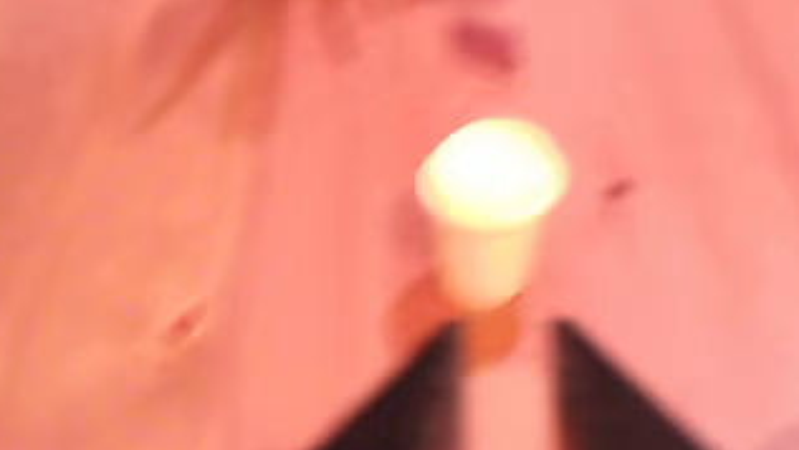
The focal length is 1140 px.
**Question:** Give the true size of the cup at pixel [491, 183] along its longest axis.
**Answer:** Around 5.5 centimeters

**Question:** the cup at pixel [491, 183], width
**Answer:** Around 3.5 centimeters

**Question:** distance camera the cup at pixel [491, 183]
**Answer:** Around 29.9 centimeters

